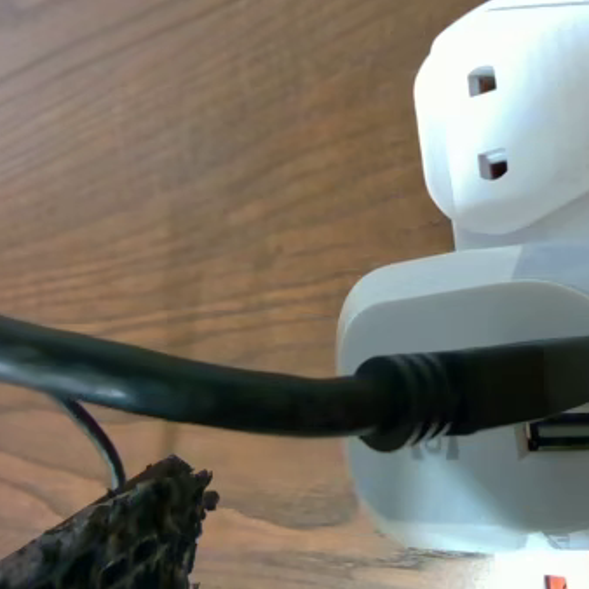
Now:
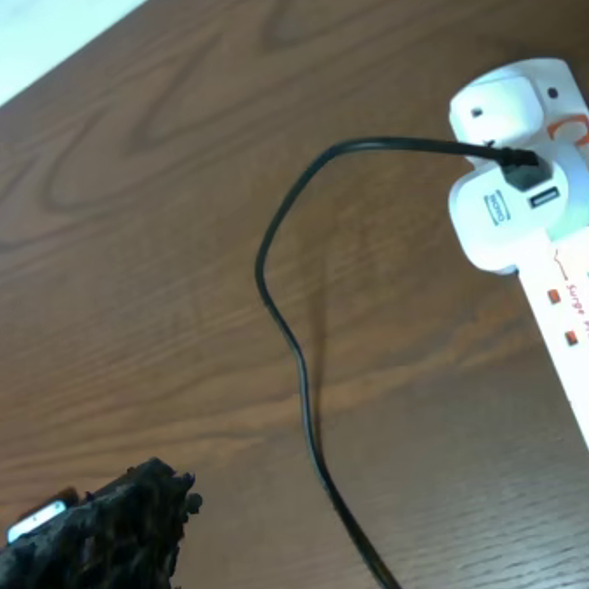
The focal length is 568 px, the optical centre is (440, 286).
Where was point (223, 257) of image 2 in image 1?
[78, 229]
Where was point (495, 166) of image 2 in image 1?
[455, 281]
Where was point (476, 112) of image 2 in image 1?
[483, 82]
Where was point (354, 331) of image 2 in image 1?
[219, 429]
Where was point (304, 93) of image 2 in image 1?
out of view
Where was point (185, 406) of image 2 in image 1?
[12, 433]
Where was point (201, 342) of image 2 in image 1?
hidden
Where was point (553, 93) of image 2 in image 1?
out of view
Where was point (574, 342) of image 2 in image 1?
out of view
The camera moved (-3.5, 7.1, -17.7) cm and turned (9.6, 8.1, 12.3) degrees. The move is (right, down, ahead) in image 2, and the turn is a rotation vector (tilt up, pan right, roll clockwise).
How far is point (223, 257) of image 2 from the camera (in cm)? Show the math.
Same point in image 1: (78, 229)
Lens distortion: small
With the camera's turn undone = (78, 229) rotated by (-9.6, -8.1, -12.3) degrees = (-45, 420)
Disparity in x = -45 - 223 = -268 px
Pixels from centre = -45 - 440 = -485 px
Depth = (focal length × move right - pixels from centre × move ahead) / disparity = (568 × (-3.5) - (-485) × (-17.7)) / (-268) = (-1988 - 8584.5) / (-268) = -10572.5 / (-268) = 39.4 cm
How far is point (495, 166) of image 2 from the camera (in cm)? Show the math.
Same point in image 1: (455, 281)
Lens distortion: small
With the camera's turn undone = (455, 281) rotated by (-9.6, -8.1, -12.3) degrees = (383, 382)
Disparity in y = 382 - 166 = 216 px
Pixels from centre = 382 - 286 = 96 px
Depth = (focal length × move down - pixels from centre × move ahead) / disparity = (568 × 7.1 - 96 × (-17.7)) / 216 = (4032.8 - (-1699.2)) / 216 = 5732 / 216 = 26.5 cm
